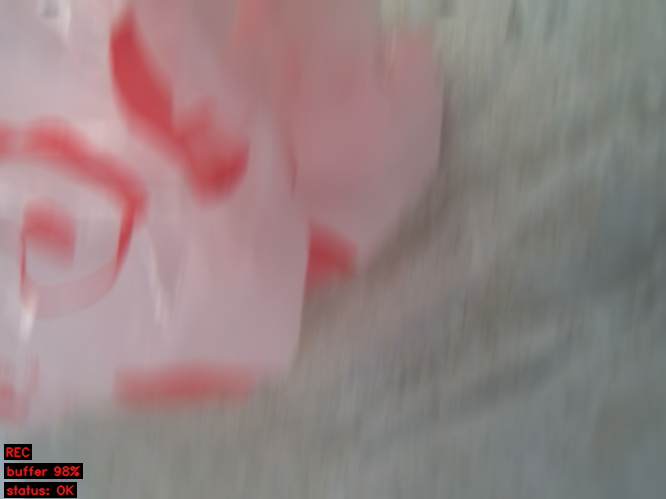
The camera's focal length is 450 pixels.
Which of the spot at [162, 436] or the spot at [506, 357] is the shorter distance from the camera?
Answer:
The spot at [506, 357]
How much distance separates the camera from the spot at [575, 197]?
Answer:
0.160 m
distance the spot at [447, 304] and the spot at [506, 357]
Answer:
0.025 m
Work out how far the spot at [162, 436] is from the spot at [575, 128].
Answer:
0.260 m
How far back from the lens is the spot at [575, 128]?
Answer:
0.160 m
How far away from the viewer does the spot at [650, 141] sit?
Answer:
0.151 m
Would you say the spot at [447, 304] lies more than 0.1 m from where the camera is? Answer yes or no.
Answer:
Yes
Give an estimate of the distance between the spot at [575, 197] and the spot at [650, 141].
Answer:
0.022 m
